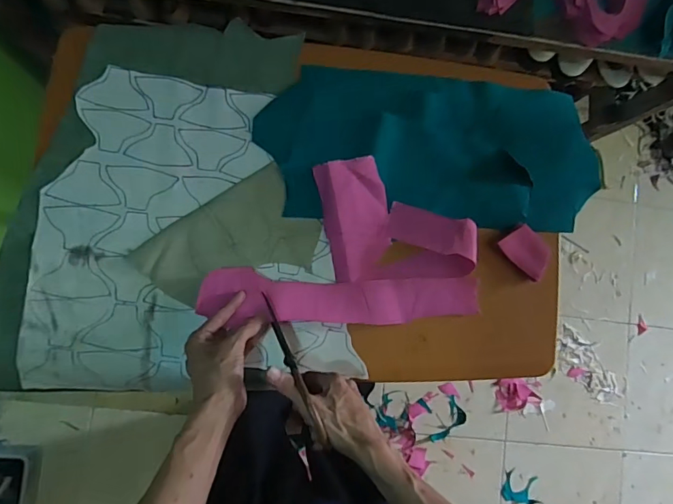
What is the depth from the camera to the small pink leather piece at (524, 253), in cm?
67.5
